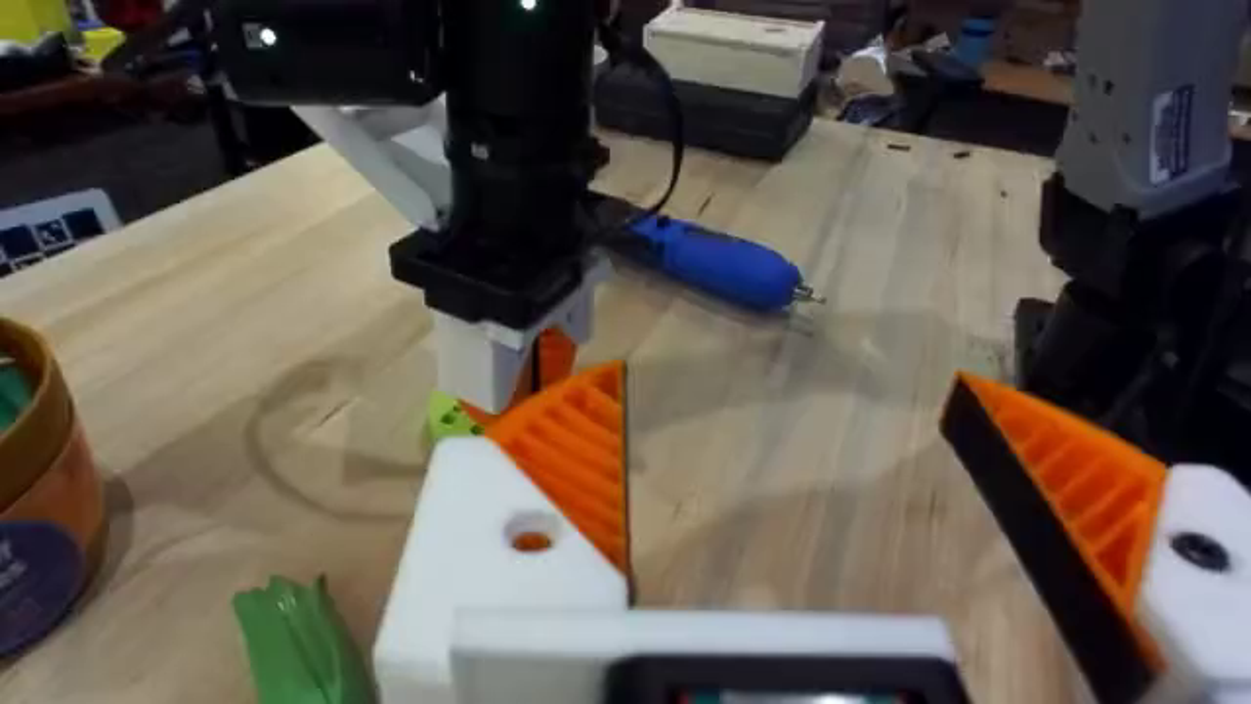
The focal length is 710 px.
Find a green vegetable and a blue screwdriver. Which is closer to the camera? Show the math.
Green vegetable: pixel (309, 671), depth ≈ 26.2 cm
Blue screwdriver: pixel (732, 266), depth ≈ 52.1 cm
Depths: 26.2 < 52.1
Answer: green vegetable
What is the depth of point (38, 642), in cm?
30.1
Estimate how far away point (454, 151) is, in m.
0.28
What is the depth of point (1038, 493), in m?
0.16
